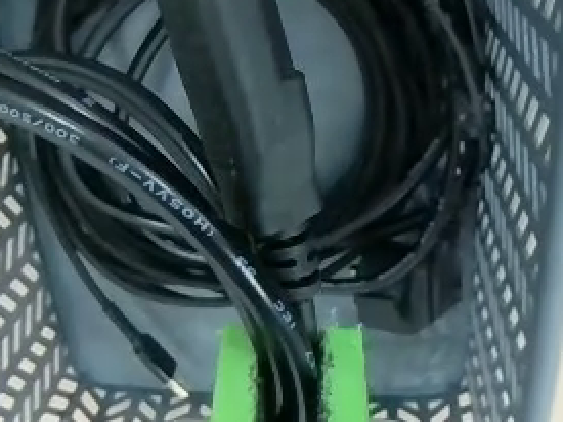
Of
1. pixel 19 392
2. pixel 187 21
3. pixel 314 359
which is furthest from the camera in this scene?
pixel 19 392

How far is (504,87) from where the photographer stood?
23.2cm

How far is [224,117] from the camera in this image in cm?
12.1

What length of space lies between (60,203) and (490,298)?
6.99 inches

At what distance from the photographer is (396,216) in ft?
0.936

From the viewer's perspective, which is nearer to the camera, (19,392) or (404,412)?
(19,392)

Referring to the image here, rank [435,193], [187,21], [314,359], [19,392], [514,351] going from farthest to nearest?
[19,392]
[435,193]
[514,351]
[314,359]
[187,21]

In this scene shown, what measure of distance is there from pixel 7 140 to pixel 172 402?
0.154 metres

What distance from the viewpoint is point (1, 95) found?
12.9 cm

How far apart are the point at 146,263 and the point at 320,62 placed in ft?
0.358

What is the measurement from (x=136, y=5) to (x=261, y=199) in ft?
0.515

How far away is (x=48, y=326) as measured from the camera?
356mm

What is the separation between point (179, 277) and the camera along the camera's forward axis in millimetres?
309

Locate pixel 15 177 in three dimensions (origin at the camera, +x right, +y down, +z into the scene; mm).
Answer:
(-121, -14, 324)

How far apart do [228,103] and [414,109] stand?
0.162 m

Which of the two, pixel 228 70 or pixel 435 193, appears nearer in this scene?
pixel 228 70

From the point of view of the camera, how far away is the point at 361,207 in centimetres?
28.6

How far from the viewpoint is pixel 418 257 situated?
268mm

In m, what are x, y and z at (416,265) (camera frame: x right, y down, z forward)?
(0.049, 0.020, 0.271)

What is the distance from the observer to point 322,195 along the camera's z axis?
1.026ft

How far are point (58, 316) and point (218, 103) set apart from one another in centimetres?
27.3

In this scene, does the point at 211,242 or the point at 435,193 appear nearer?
the point at 211,242

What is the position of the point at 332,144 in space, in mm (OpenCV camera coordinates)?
(21, -27, 303)
